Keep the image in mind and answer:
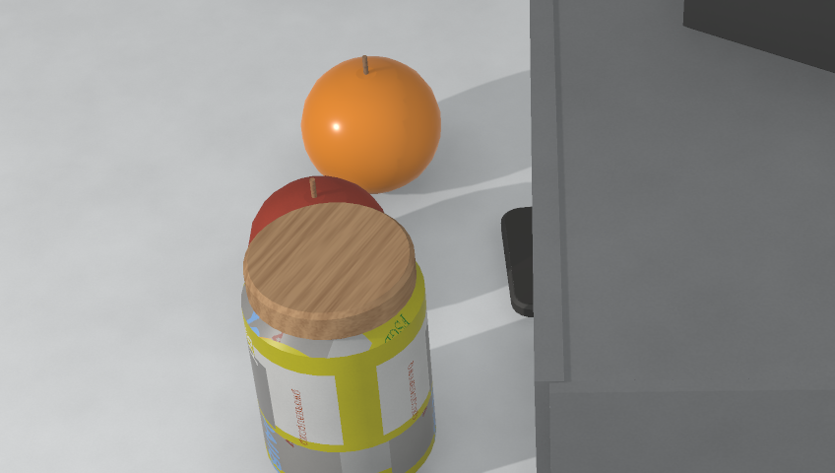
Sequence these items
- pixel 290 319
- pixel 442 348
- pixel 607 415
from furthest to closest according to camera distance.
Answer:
pixel 442 348
pixel 290 319
pixel 607 415

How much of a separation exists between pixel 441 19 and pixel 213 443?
0.336 meters

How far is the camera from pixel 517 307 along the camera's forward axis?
2.797 feet

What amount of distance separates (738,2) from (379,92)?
367 mm

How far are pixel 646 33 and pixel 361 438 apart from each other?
0.847 ft

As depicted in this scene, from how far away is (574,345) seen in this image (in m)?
0.457

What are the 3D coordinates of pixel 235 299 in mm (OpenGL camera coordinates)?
(-88, -30, -876)

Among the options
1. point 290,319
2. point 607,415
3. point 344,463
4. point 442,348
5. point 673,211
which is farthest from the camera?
point 442,348

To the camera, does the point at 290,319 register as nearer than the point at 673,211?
No

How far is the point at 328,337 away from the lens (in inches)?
27.94

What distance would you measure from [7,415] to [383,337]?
0.211m

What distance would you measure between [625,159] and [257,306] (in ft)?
0.810

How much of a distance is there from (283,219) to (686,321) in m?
0.312

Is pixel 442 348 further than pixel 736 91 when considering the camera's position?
Yes

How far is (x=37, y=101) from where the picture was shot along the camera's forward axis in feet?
3.297

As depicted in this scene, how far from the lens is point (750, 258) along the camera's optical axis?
0.477 metres

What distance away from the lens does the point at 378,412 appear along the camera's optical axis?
740 mm

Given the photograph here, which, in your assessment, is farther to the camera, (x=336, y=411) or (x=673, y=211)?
(x=336, y=411)

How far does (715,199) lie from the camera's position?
19.51 inches

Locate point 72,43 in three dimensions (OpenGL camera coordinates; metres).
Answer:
(-0.200, 0.112, -1.044)

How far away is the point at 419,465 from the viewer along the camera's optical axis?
780mm

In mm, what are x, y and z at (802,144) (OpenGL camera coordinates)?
(109, 26, -511)

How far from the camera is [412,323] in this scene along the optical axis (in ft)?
2.382
